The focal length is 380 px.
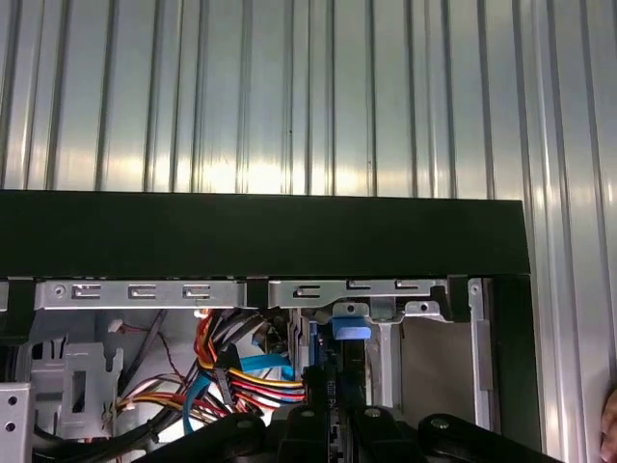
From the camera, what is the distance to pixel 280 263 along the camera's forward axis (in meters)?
0.16

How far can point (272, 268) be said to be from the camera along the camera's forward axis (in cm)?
16.2

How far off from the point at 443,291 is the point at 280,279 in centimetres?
7.7

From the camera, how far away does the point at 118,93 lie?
0.33m

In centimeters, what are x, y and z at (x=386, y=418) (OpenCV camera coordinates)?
(2.2, 5.1, 10.7)

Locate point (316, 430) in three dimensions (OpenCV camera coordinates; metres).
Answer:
(0.002, 0.050, 0.098)

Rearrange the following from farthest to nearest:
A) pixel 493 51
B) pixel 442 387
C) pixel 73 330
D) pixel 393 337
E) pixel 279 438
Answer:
pixel 493 51 > pixel 393 337 > pixel 73 330 > pixel 442 387 > pixel 279 438

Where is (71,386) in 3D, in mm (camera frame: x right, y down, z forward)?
(-155, 98, 247)

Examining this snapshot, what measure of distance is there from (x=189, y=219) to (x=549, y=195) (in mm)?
364

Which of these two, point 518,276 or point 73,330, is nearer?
point 518,276

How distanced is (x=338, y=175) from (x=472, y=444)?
10.98 inches

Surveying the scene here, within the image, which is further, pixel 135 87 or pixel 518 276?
pixel 135 87

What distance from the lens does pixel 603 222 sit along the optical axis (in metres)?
0.38

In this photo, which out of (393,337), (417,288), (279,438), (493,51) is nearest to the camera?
(279,438)

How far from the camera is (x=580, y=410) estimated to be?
14.01 inches

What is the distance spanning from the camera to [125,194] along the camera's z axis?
157 millimetres

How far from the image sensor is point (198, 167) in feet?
1.10

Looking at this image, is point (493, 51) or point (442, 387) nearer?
point (442, 387)

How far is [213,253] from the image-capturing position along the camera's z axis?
15.9 cm

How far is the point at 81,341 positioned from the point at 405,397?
25.7 cm

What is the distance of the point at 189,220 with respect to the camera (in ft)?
0.52

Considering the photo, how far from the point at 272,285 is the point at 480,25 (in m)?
0.39

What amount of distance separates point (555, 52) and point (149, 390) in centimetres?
50.4
